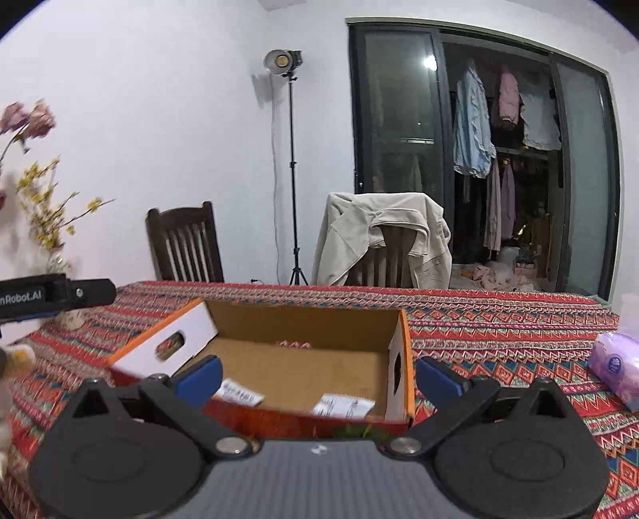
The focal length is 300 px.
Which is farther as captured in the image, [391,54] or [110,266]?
[391,54]

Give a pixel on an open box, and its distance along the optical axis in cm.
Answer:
[303, 359], 42.0 cm

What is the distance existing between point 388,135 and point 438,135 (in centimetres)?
35.1

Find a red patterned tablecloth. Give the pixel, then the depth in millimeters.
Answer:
[499,335], 448 millimeters

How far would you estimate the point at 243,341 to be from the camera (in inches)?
18.67

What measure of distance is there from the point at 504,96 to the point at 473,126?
1.525ft

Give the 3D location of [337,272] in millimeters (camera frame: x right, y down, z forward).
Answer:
(69, -66, 1222)

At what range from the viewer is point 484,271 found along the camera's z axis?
3.014 m

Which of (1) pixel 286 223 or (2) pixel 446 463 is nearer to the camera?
(2) pixel 446 463

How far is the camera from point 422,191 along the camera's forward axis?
6.349ft

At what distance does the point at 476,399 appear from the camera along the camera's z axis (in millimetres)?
72

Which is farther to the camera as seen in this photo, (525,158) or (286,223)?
(525,158)

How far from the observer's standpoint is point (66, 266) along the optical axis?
1.544 ft

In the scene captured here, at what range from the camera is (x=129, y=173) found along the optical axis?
2.560ft

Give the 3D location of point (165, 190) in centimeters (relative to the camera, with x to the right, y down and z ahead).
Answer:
(-58.4, -37.0, 96.7)

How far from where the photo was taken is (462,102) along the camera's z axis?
2.017m

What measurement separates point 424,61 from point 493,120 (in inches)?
38.53

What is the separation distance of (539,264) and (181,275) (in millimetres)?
3883

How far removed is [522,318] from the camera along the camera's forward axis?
50.1cm

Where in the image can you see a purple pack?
(617, 369)
